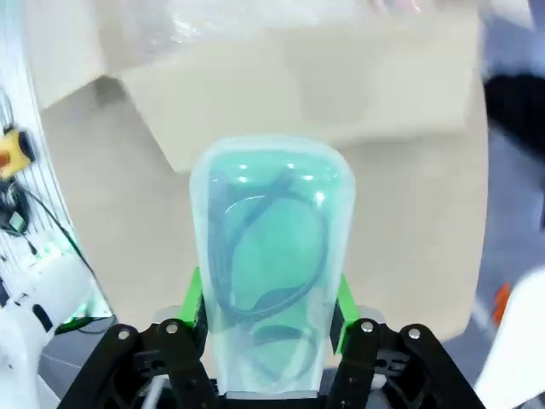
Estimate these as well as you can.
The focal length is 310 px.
Question: From the camera, how far is pixel [37, 268] (cm)? No need to be exact.
Answer: 52 cm

Question: From the camera, how far is pixel [508, 234] (cm)? No need to be exact.
Answer: 127 cm

Question: From the camera, how far is pixel [107, 123] (cm)? No need to be exact.
Answer: 34 cm

